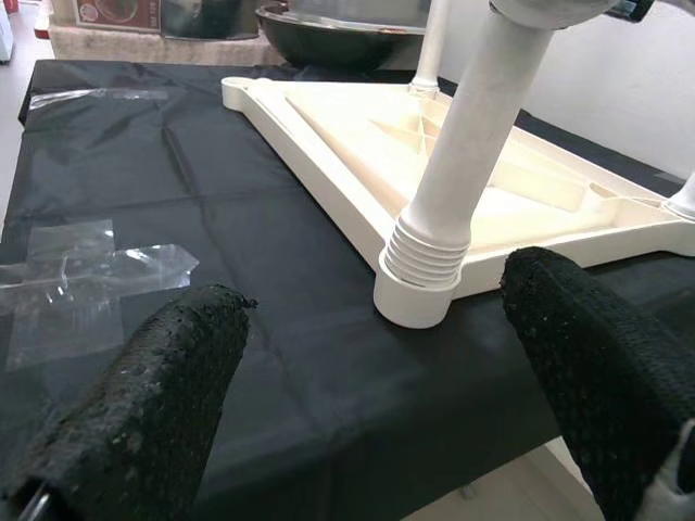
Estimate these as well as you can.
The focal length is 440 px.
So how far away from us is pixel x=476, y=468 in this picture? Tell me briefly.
Approximately 29.7 centimeters.
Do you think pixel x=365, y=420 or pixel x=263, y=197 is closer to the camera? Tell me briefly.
Pixel x=365, y=420, I think.
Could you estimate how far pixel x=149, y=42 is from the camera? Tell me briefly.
About 103.6 centimeters.
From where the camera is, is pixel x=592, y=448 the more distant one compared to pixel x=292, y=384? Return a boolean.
false
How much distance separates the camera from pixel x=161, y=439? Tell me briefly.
Roughly 6.2 centimeters.
